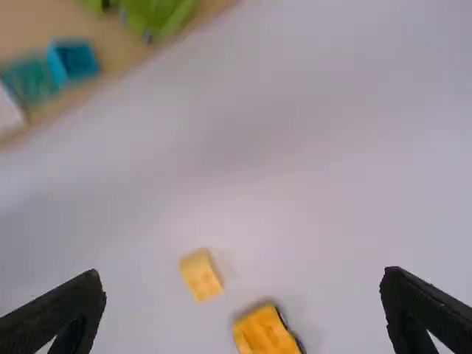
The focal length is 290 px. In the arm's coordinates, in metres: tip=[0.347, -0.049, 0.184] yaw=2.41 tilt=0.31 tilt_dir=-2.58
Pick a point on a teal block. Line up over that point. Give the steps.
Teal block: at (72, 62)
Going straight down, the gripper lands at: (225, 180)
Gap right in the picture ≈ -0.135 m
Gap up in the picture ≈ 0.114 m
Picture right, in the arm's axes = (cos(yaw), sin(yaw)) = (cos(2.41), sin(2.41)) = (-0.744, 0.668)
Picture up, in the arm's axes = (-sin(yaw), cos(yaw)) = (-0.668, -0.744)
Move = gap right · picture right + gap up · picture up = -0.135 · (-0.744, 0.668) + 0.114 · (-0.668, -0.744) = (0.024, -0.175) m
Goal = tip + move = (0.347, -0.049) + (0.024, -0.175) = (0.371, -0.224) m
Distance to move = √(0.024² + (-0.175)²) = 0.177 m
Lined up to begin with (within 0.02 m)? 0.177 ≥ 0.02, so no
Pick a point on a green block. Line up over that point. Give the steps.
Green block: at (158, 15)
Going straight down, the gripper lands at: (225, 180)
Gap right in the picture ≈ -0.058 m
Gap up in the picture ≈ 0.156 m
Picture right, in the arm's axes = (cos(yaw), sin(yaw)) = (cos(2.41), sin(2.41)) = (-0.744, 0.668)
Picture up, in the arm's axes = (-sin(yaw), cos(yaw)) = (-0.668, -0.744)
Move = gap right · picture right + gap up · picture up = -0.058 · (-0.744, 0.668) + 0.156 · (-0.668, -0.744) = (-0.061, -0.155) m
Goal = tip + move = (0.347, -0.049) + (-0.061, -0.155) = (0.286, -0.204) m
Distance to move = √((-0.061)² + (-0.155)²) = 0.167 m
Lined up to begin with (within 0.02 m)? 0.167 ≥ 0.02, so no
